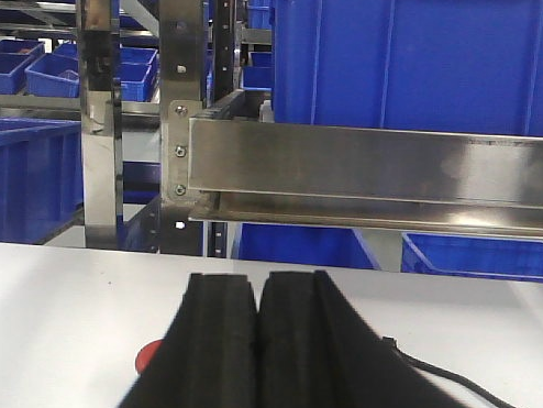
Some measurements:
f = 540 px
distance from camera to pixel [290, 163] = 52 cm
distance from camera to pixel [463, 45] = 50 cm
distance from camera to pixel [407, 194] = 52 cm
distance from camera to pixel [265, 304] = 10 cm
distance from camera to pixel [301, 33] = 50 cm
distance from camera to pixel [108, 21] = 56 cm
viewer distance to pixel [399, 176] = 52 cm
